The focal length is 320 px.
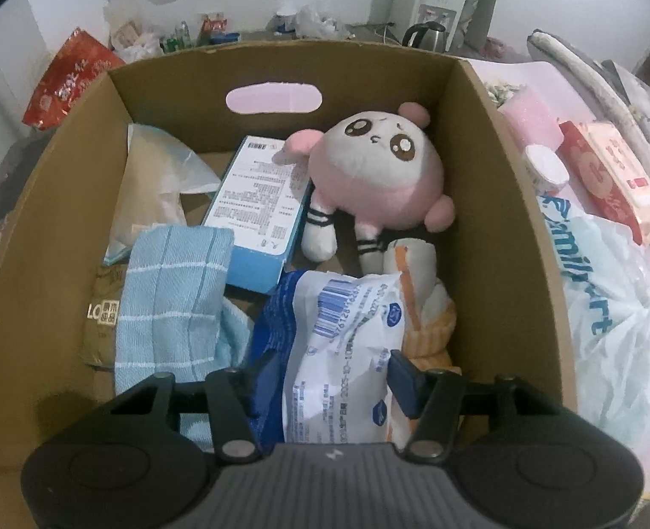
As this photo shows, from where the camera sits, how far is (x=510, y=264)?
131mm

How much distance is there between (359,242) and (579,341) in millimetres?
149

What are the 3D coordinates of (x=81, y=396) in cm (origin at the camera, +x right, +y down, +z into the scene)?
(-17.6, 9.1, 16.4)

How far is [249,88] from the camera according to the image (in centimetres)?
21.6

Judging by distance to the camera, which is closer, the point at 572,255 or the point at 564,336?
the point at 564,336

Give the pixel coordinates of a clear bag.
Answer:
(156,183)

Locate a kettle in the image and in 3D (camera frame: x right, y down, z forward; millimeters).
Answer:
(428, 33), at (422, -972, 1025)

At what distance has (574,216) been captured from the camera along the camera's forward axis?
6.56 inches

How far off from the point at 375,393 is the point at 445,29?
1.476m

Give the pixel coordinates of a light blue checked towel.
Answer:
[173,306]

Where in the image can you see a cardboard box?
(53, 230)

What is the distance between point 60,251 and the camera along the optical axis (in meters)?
0.157

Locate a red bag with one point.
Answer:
[66,85]

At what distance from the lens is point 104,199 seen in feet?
0.666

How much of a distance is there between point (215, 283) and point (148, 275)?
4.1 cm

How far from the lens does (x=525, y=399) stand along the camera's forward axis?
0.240 feet

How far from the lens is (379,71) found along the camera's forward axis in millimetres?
199

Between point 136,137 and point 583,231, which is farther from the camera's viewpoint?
point 136,137

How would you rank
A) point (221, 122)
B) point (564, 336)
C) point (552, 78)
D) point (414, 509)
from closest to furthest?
point (414, 509)
point (564, 336)
point (221, 122)
point (552, 78)

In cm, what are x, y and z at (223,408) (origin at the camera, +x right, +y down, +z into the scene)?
(-2.6, 3.7, 7.3)

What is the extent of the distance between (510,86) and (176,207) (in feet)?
1.577

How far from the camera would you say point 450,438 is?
59mm
